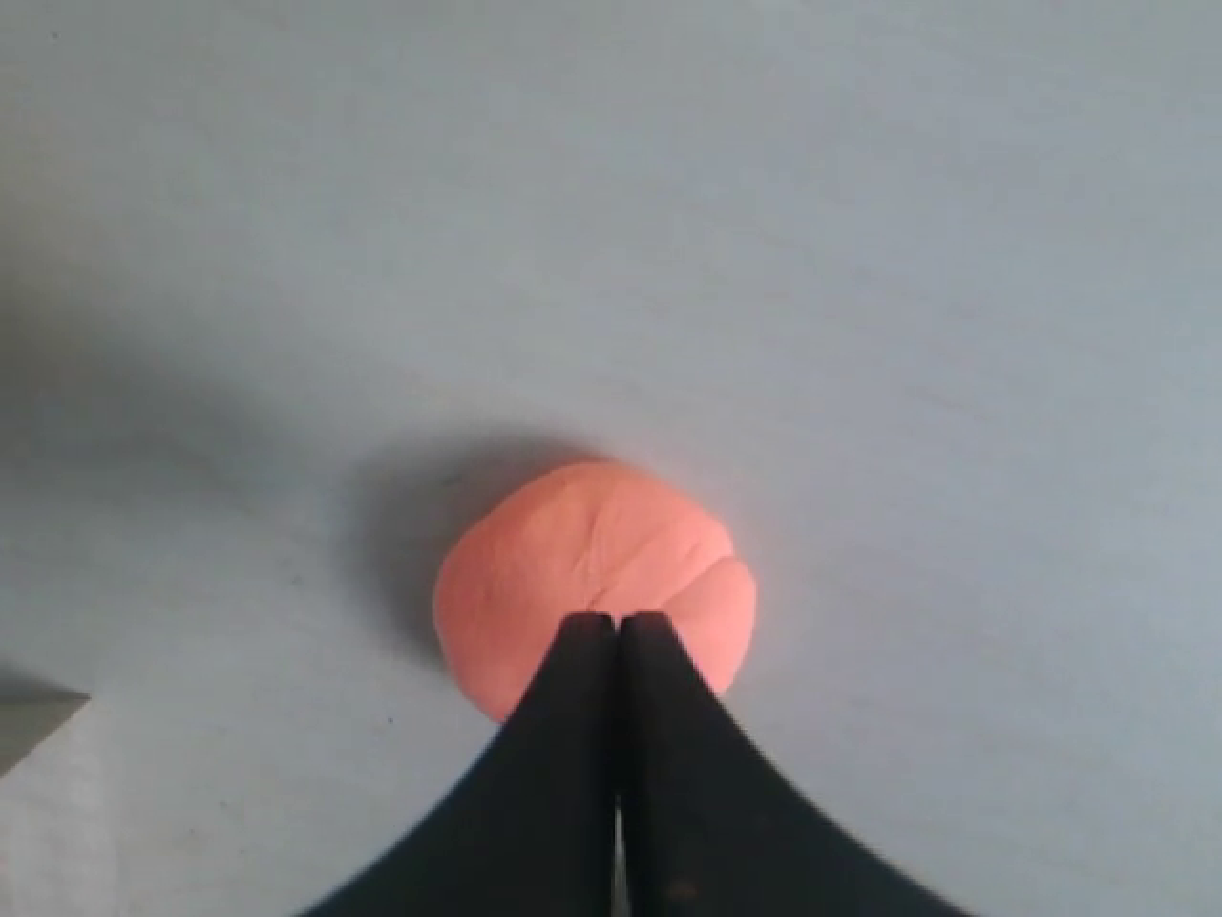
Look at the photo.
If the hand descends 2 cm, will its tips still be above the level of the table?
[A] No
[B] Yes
[B] Yes
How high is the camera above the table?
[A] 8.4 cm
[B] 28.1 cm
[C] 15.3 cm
[C] 15.3 cm
